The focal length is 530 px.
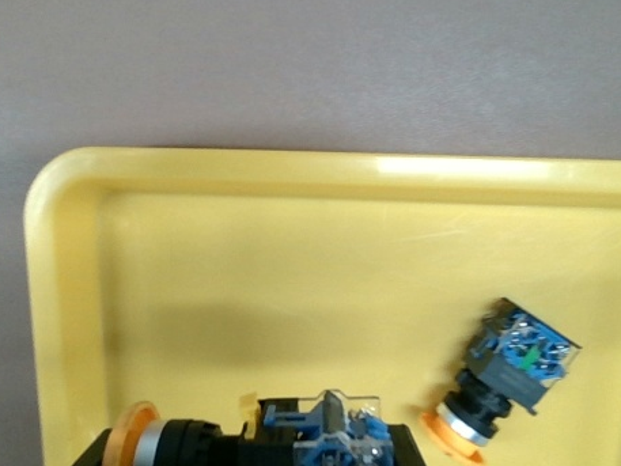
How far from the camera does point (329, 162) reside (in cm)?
23.7

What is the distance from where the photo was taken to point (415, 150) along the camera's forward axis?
0.260m

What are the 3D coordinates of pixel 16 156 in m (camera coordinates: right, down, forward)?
(-0.152, -0.039, 0.266)

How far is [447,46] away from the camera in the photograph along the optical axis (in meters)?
0.252

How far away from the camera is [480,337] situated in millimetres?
264

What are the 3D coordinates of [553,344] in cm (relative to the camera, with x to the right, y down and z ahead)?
(11.2, 5.2, 24.5)

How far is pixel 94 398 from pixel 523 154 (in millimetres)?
256

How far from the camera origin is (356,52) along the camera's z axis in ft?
0.830

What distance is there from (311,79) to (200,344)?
14.9 cm

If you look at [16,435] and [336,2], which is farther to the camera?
[16,435]

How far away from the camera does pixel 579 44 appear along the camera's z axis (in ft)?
0.821

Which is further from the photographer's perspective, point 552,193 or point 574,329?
point 574,329

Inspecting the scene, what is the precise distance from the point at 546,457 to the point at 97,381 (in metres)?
0.250

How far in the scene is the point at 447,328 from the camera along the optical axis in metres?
0.275

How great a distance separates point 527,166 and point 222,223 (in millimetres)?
147

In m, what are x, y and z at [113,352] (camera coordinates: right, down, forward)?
(-0.108, 0.066, 0.283)

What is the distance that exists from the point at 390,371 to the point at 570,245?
0.111 metres

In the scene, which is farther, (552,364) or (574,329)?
(574,329)

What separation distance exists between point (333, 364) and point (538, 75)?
0.175 metres

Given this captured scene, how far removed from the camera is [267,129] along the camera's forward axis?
0.260m

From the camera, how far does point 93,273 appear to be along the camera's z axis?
0.272m
